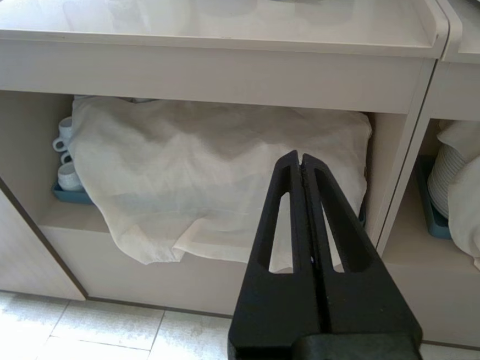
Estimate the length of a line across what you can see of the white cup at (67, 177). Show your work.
Physical size: about 7.1 cm
Endpoints: (62, 165), (73, 190)
Apparent size = sqrt((73 - 62)^2 + (190 - 165)^2) = 27 px
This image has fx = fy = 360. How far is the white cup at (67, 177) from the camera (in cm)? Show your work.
Distance = focal length * physical size / apparent size = 360 * 7.1 / 27 = 94.7 cm
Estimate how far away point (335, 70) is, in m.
0.49
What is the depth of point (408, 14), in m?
0.53
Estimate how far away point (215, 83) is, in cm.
53.2
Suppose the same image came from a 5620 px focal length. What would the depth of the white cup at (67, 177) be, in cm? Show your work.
Distance = focal length * physical size / apparent size = 5620 * 7.1 / 27 = 1477.9 cm
